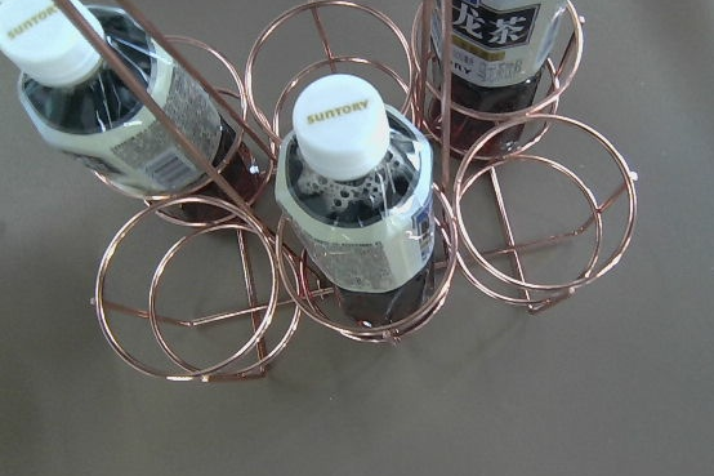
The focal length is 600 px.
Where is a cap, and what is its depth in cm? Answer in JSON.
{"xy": [339, 114], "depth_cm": 19.6}
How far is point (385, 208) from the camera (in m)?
0.22
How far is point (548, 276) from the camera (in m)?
0.40
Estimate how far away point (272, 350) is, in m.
0.39
